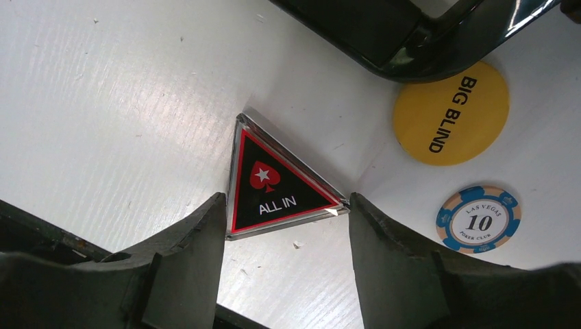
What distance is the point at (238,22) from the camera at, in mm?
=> 122
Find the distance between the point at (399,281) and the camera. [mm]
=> 80
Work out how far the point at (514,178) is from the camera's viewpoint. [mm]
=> 141
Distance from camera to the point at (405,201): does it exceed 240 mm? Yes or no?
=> No
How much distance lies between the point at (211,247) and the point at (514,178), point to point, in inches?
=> 6
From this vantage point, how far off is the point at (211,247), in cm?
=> 11
